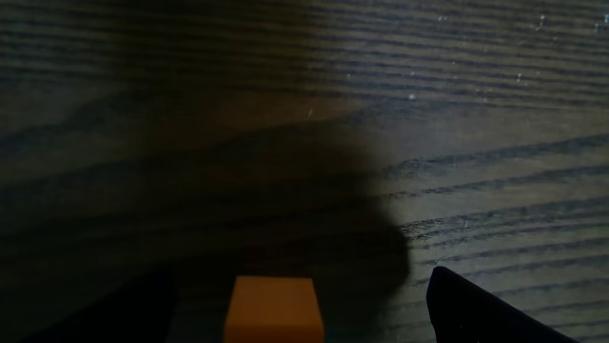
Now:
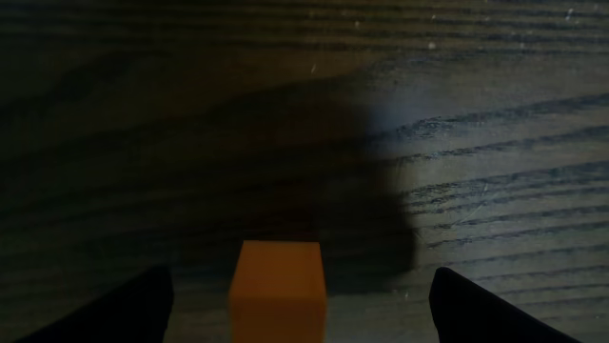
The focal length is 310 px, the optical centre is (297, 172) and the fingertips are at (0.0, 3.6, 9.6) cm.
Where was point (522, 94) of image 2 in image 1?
[490, 140]
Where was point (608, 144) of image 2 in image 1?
[565, 185]
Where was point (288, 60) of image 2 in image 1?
[288, 104]
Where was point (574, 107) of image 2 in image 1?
[533, 153]
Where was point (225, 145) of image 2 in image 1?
[226, 178]
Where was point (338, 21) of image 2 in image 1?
[332, 73]
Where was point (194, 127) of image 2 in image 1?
[199, 160]
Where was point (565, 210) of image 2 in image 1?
[538, 246]
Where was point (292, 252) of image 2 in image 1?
[288, 283]
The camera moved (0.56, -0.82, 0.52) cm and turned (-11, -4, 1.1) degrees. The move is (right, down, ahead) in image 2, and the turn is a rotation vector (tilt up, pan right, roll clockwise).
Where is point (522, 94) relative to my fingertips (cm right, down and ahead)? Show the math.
Same point in image 1: (490, 140)
Lens distortion: small
Without the rotation = (490, 140) rotated by (11, 4, -1.1) degrees = (529, 70)
Shift in y = 70 - 94 = -24 px
Pixels from centre = 70 - 172 = -102 px
Depth = (focal length * move down - pixels from centre * move ahead) / shift = (310 * (-0.82) - (-102) * 0.52) / (-24) = (-254.2 - (-53.04)) / (-24) = -201.16 / (-24) = 8.4 cm
Right of the camera = (x - centre x) * depth / focal length = (522 - 297) * 8.4 / 310 = 6.1 cm
Down from the camera = (y - centre y) * depth / focal length = (94 - 172) * 8.4 / 310 = -2.1 cm
From the fingertips = (right, down, depth) - fingertips = (6.1, -2.1, 8.4) - (0.0, 3.6, 9.6) = (6.1, -5.7, -1.2) cm
Would closing now pinch that exact spot? no
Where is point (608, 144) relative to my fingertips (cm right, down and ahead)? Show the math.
Same point in image 1: (565, 185)
Lens distortion: small
Without the rotation = (565, 185) rotated by (11, 4, -1.1) degrees = (609, 118)
Shift in y = 118 - 144 = -26 px
Pixels from centre = 118 - 172 = -54 px
Depth = (focal length * move down - pixels from centre * move ahead) / shift = (310 * (-0.82) - (-54) * 0.52) / (-26) = (-254.2 - (-28.08)) / (-26) = -226.12 / (-26) = 8.7 cm
Right of the camera = (x - centre x) * depth / focal length = (608 - 297) * 8.7 / 310 = 8.7 cm
Down from the camera = (y - centre y) * depth / focal length = (144 - 172) * 8.7 / 310 = -0.8 cm
From the fingertips = (right, down, depth) - fingertips = (8.7, -0.8, 8.7) - (0.0, 3.6, 9.6) = (8.7, -4.4, -0.9) cm
Would closing now pinch that exact spot? no
